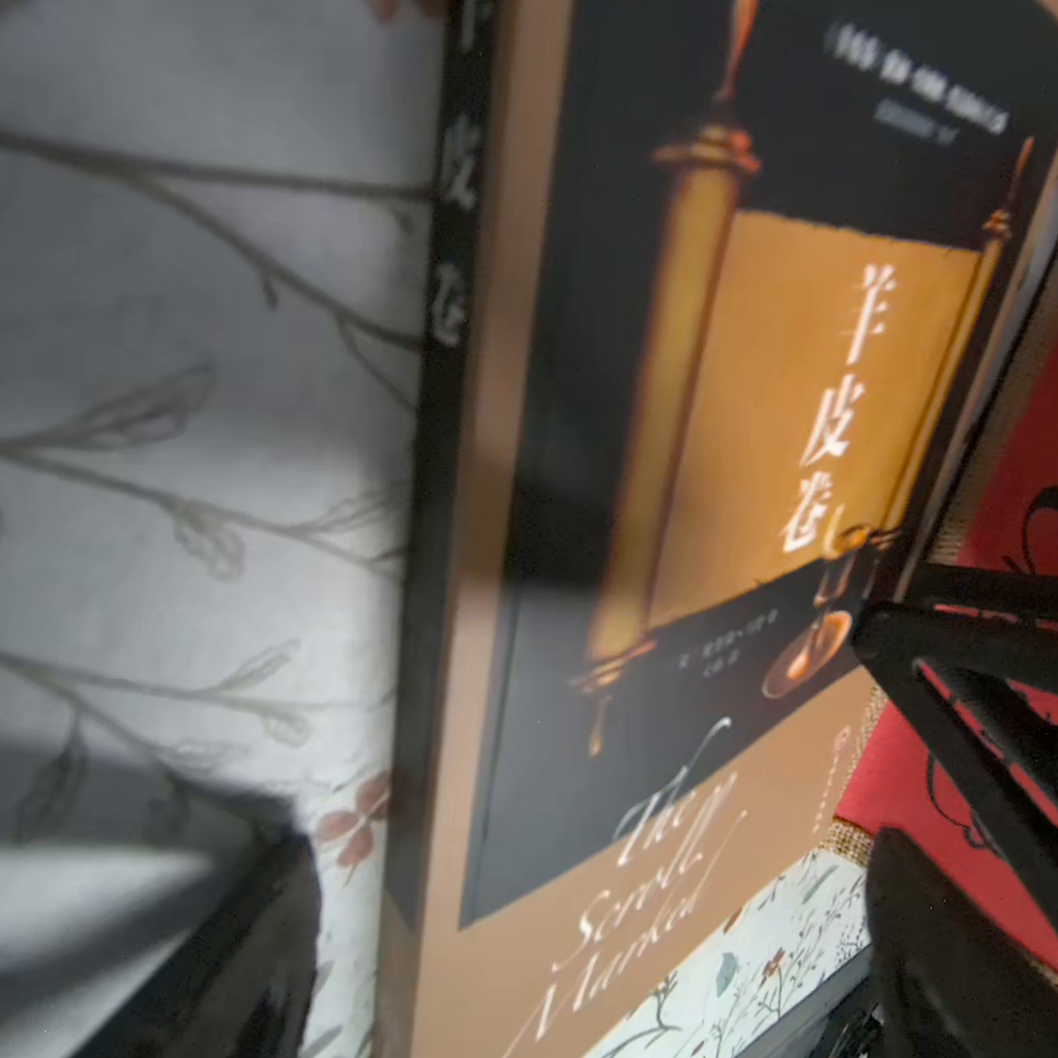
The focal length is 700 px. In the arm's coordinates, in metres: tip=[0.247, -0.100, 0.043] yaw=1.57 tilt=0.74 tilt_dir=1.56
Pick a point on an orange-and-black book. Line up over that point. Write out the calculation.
Orange-and-black book: pixel (770, 54)
Where the gripper would land: (521, 791)
Offset right in the picture ≈ 0.039 m
Offset up in the picture ≈ 0.092 m
Picture right, in the arm's axes = (cos(yaw), sin(yaw)) = (cos(1.57), sin(1.57)) = (0.001, 1.000)
Picture up, in the arm's axes = (-sin(yaw), cos(yaw)) = (-1.000, 0.001)
Move = offset right × picture right + offset up × picture up = 0.039 × (0.001, 1.000) + 0.092 × (-1.000, 0.001) = (-0.092, 0.039) m
New position = tip + move = (0.247, -0.100) + (-0.092, 0.039) = (0.155, -0.061) m
Distance to move = √((-0.092)² + 0.039²) = 0.100 m
Lined up before moving (within 0.02 m)? 0.100 ≥ 0.02, so no
